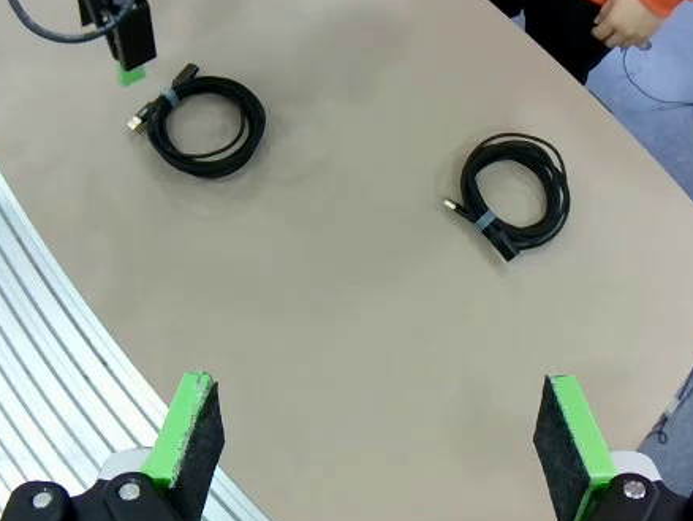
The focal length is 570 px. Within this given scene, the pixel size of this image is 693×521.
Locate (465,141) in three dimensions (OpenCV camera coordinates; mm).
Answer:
(132, -131, 614)

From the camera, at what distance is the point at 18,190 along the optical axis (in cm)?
54.5

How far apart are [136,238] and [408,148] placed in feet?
0.980

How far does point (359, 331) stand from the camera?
545 millimetres

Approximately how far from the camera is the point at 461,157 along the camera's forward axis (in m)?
0.608

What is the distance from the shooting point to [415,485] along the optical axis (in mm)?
510

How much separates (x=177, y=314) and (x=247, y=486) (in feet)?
0.572

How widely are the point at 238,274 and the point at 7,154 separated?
0.303 m

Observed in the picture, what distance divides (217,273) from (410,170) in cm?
22.6

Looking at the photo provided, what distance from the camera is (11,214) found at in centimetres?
67.9

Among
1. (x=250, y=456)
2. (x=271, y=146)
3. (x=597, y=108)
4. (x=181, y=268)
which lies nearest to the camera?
(x=250, y=456)

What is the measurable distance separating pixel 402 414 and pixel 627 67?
1.807 meters

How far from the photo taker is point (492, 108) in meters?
0.630

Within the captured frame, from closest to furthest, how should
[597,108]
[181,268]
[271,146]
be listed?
[181,268], [271,146], [597,108]

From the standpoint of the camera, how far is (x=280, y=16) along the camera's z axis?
635mm

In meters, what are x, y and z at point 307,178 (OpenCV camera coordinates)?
(-0.040, -0.084, 0.582)

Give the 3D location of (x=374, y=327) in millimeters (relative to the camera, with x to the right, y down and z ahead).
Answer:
(26, 64, 548)

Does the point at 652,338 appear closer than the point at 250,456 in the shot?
No

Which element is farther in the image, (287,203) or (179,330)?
(287,203)

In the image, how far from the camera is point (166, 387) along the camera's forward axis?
511 millimetres

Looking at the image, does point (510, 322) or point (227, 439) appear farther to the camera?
point (510, 322)

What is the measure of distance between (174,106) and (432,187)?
0.290 meters

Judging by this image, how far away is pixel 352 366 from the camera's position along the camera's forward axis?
53.5cm
